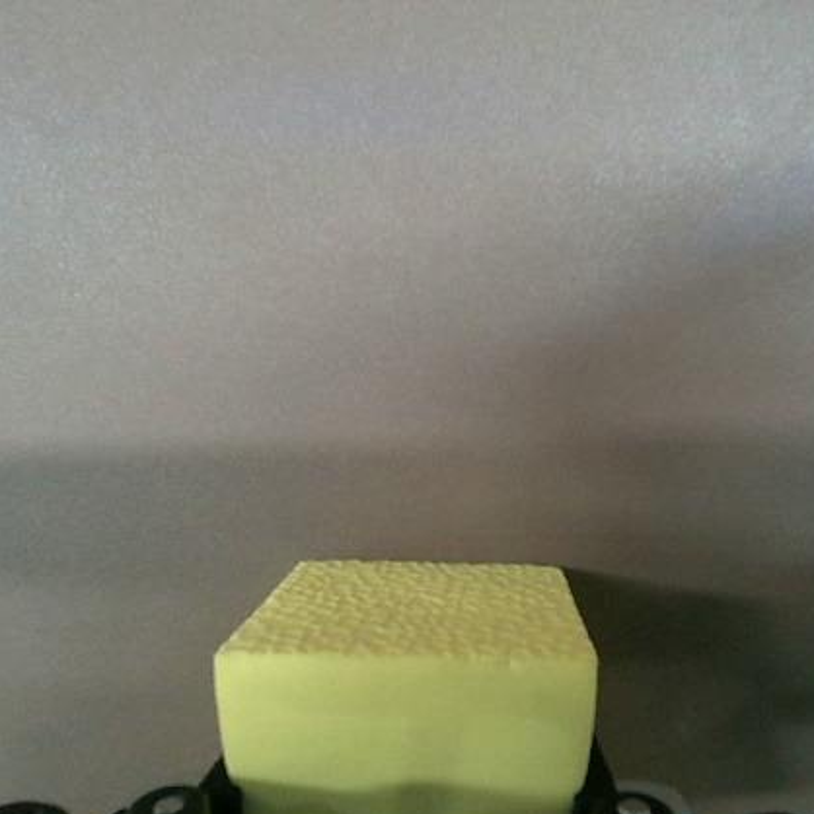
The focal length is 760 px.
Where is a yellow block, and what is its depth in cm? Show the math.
Position in the image: (406, 702)
Opposite edges: (222, 747), (587, 747)
Span in the image = 587 - 222 = 365 px
Real span: about 5.8 cm
Distance from the camera = focal length * real span / span in the image = 760 * 5.8 / 365 = 12.1 cm
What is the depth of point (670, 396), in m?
0.16
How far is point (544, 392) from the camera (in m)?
0.16
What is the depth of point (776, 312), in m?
0.16
